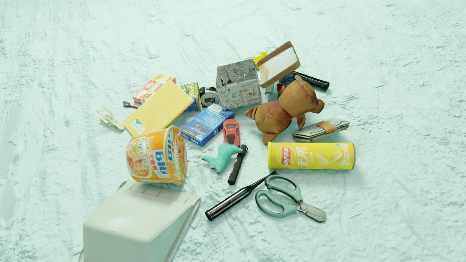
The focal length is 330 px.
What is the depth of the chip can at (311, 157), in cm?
85.1
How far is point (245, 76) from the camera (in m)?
0.985
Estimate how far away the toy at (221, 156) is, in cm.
89.6
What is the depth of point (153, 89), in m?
1.143
